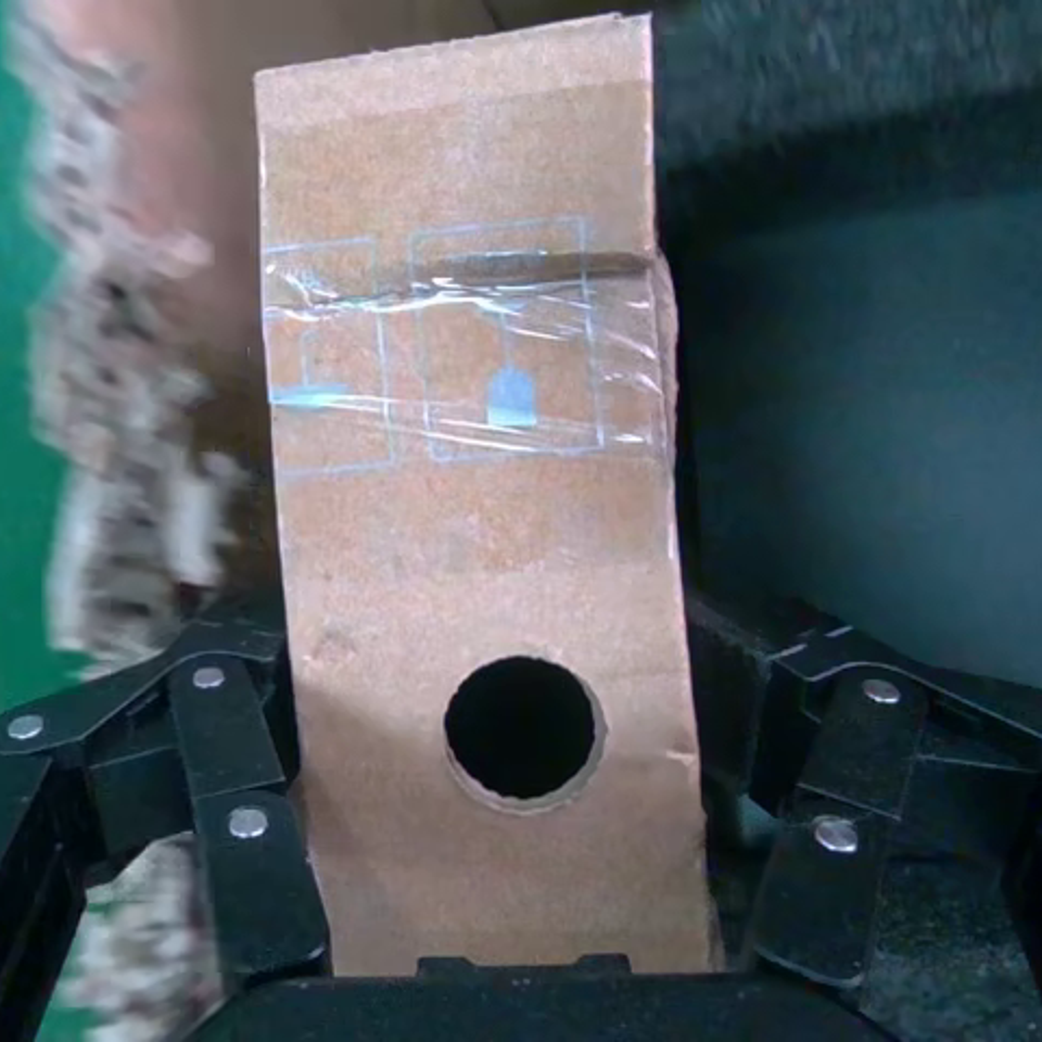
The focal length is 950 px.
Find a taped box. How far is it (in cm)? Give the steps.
Position in the image: (461, 259)
Edge pixels: (279, 518), (671, 492)
Size in the image = √((671 - 279)² + (518 - 492)²) = 393 px
Actual size ≈ 5.3 cm
Depth = focal length × actual size / size in the image = 950 × 5.3 / 393 = 12.8 cm
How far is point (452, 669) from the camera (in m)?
0.13
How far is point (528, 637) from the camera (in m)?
0.13
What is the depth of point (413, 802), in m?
0.13
